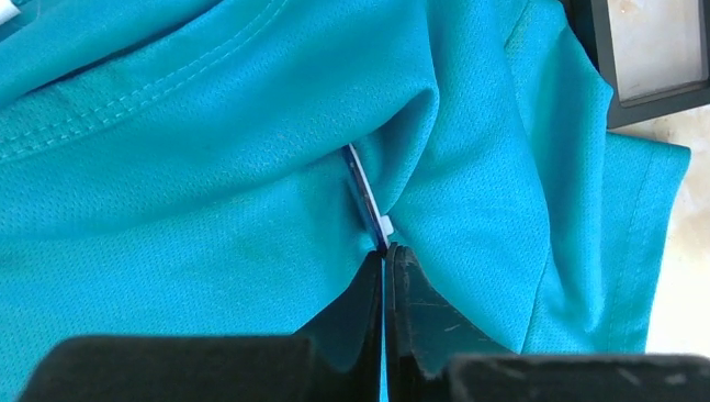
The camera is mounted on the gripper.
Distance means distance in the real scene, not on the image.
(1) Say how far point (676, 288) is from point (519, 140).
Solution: 0.125 meters
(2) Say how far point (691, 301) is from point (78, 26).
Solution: 0.258 meters
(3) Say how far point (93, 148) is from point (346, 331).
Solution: 0.092 meters
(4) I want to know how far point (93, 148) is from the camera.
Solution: 0.134 meters
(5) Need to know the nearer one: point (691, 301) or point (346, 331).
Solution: point (346, 331)
